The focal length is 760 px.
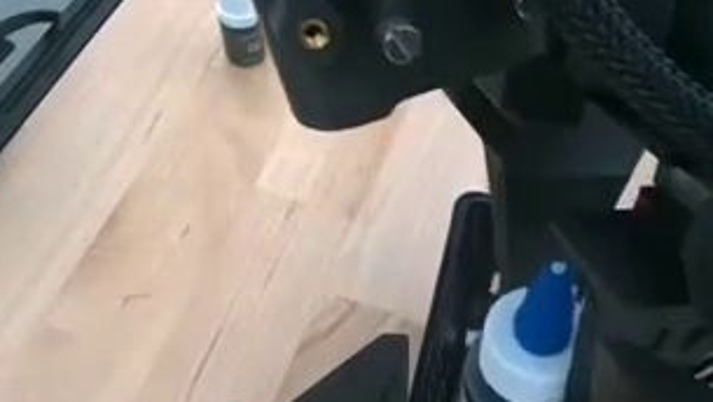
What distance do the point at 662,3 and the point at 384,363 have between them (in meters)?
0.078

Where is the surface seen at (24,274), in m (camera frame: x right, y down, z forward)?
(-0.124, 0.028, 0.301)

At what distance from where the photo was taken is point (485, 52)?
0.121 meters

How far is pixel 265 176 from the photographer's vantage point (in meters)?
0.325

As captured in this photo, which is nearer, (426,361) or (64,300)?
(426,361)

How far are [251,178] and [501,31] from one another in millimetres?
217

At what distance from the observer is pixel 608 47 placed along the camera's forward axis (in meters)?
0.107

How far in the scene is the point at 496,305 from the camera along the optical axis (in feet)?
0.606

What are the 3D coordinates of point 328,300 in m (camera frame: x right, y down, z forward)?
(-0.010, 0.038, 0.294)

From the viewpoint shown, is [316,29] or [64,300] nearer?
[316,29]

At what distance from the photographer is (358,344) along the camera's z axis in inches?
11.17

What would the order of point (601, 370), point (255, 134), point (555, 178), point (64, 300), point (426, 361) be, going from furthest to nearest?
1. point (255, 134)
2. point (64, 300)
3. point (426, 361)
4. point (555, 178)
5. point (601, 370)

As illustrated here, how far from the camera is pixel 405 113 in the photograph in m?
0.344

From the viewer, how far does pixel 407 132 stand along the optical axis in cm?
33.8

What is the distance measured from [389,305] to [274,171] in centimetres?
7.8

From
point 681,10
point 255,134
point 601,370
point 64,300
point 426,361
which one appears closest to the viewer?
point 601,370

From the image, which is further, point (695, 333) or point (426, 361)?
point (426, 361)

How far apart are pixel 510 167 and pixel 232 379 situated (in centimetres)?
14.8

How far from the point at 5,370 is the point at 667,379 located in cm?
25.5

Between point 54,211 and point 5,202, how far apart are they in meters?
0.020

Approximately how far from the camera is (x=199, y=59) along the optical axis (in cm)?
36.2

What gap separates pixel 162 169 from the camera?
32.8 cm

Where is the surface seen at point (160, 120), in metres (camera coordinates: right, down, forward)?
(-0.083, -0.035, 0.342)
